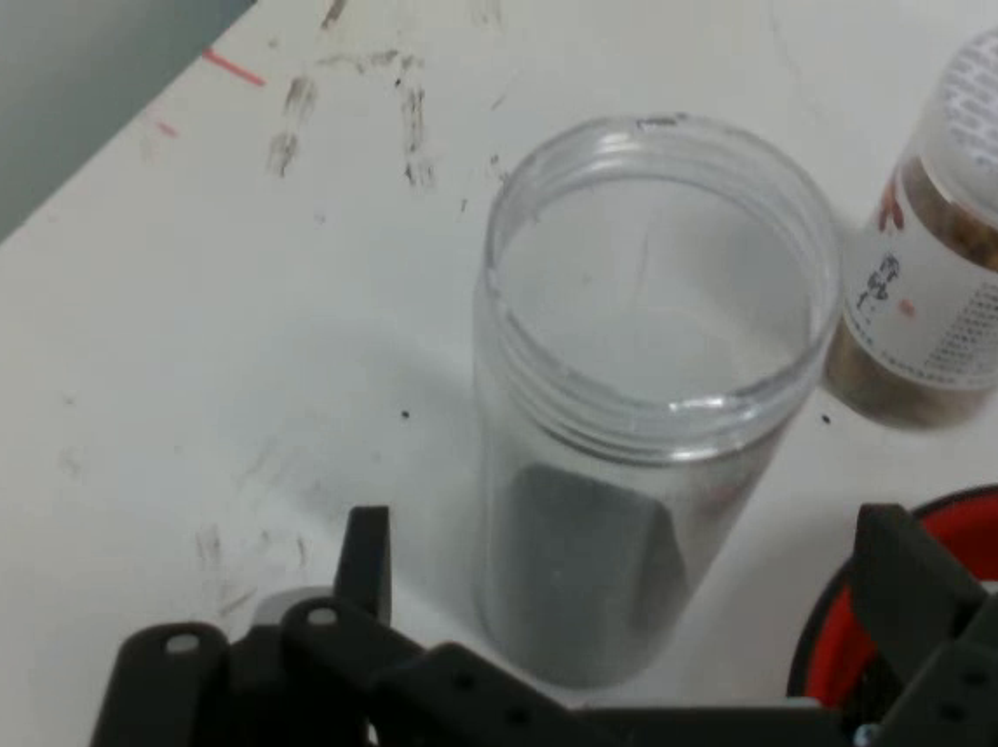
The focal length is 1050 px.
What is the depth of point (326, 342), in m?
0.38
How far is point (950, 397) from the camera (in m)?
0.34
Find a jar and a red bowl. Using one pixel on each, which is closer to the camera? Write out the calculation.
Jar: pixel (659, 286), depth ≈ 18.4 cm
Red bowl: pixel (969, 521), depth ≈ 28.1 cm
Compare the depths: 18.4 < 28.1
Closer: jar
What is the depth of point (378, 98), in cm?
43.3
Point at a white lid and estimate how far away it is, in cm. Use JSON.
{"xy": [965, 131], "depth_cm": 26.7}
